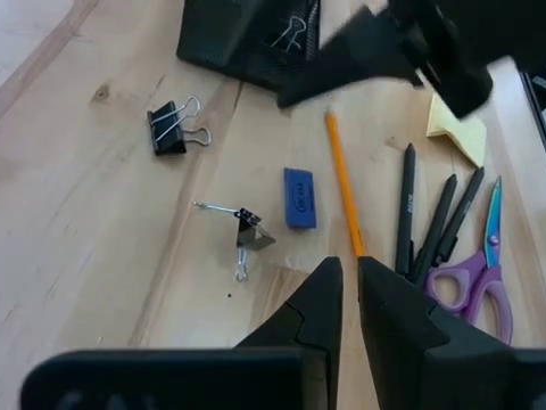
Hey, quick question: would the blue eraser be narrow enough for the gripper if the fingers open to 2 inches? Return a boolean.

True

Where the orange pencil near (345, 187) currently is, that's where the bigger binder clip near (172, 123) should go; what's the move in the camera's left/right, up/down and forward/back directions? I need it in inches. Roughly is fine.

5 right; 2 down; 2 forward

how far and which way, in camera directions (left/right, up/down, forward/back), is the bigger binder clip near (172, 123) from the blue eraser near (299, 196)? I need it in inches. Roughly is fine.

3 left; 2 up; 1 back

